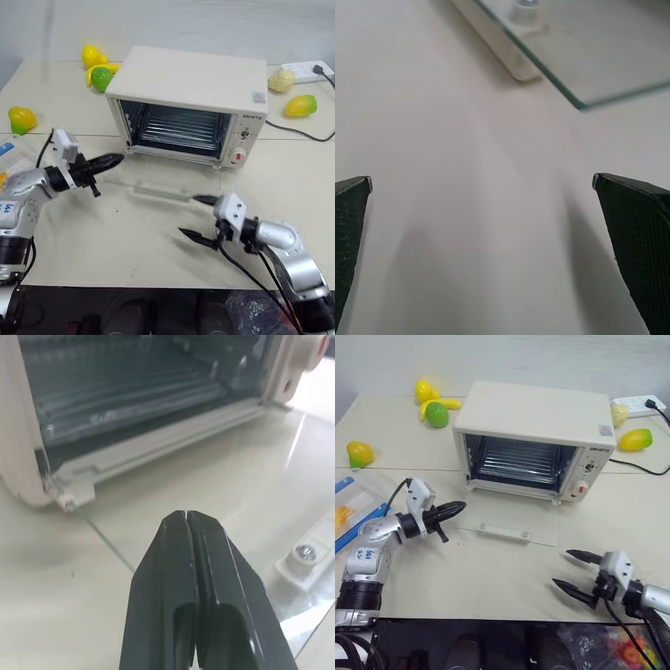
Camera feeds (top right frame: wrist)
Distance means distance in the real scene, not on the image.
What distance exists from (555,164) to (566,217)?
24 mm

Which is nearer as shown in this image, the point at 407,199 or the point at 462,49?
the point at 407,199

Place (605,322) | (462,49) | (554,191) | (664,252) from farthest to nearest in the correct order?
(462,49) → (554,191) → (605,322) → (664,252)

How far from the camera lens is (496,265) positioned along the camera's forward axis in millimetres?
102

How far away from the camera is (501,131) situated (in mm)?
142

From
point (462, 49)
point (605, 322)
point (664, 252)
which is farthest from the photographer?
point (462, 49)

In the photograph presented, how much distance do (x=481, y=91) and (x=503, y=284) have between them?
0.097m

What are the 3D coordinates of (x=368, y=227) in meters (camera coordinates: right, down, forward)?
(-0.046, 0.020, 0.107)

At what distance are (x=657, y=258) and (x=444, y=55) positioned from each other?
0.153 meters

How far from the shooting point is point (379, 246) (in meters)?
0.103

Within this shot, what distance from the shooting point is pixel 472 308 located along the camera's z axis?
0.094 metres

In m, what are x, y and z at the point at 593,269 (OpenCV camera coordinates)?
(0.027, 0.031, 0.102)

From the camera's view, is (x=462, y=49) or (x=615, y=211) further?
(x=462, y=49)

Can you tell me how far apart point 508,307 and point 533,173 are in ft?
0.167

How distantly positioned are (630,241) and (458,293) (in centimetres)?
5.0

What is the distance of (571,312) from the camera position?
94 mm

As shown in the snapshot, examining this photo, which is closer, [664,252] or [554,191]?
[664,252]

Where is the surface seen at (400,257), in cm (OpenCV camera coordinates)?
(-3.3, 2.9, 10.1)

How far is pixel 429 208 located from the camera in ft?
0.372

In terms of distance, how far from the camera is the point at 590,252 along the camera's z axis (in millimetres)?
106

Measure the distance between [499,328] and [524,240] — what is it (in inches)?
1.12

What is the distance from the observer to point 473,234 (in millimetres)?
108

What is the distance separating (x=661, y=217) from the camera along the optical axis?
0.073 metres
